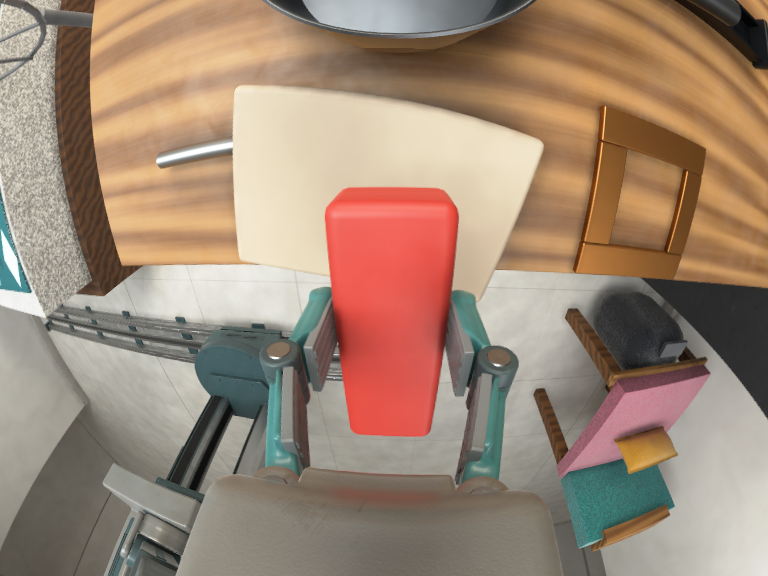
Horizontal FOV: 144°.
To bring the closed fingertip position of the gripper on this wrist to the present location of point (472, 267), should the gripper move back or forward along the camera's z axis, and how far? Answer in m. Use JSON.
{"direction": "forward", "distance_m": 0.104}

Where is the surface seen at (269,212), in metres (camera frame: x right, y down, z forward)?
(-0.088, -0.058, 0.218)

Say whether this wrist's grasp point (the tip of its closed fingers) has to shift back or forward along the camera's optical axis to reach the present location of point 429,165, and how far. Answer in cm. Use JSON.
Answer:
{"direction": "forward", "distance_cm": 5.6}

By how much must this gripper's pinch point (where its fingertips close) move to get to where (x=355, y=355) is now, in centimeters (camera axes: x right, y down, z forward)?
(-1.6, 1.4, 0.1)

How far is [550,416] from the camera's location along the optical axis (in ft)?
3.863

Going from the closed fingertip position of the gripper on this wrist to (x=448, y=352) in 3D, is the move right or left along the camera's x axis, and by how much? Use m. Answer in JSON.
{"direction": "right", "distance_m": 0.025}

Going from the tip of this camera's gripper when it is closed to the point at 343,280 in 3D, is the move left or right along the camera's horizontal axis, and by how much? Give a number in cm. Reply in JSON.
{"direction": "left", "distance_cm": 1.9}

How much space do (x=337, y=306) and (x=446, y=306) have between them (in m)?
0.045

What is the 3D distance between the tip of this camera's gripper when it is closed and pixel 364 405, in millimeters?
51

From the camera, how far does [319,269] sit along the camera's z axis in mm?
249

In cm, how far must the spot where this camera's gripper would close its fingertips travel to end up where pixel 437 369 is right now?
3.1

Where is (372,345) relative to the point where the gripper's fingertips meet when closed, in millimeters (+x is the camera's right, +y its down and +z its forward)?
(-8, 8, -2)

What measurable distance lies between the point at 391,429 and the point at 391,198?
0.128 m

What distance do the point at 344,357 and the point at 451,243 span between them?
0.234ft

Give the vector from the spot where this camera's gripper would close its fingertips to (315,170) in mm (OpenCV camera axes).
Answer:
(-51, -98, 62)

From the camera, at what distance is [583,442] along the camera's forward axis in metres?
0.848

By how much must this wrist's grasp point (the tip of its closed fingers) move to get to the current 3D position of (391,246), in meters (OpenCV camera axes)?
(0.000, -0.032, -0.026)

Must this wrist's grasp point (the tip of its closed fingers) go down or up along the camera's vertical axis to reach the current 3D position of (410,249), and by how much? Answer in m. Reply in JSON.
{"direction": "up", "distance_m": 0.031}

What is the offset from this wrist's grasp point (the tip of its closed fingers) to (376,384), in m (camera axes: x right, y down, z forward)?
(-0.007, 0.030, 0.010)

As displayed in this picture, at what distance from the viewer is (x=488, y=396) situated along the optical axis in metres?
0.084
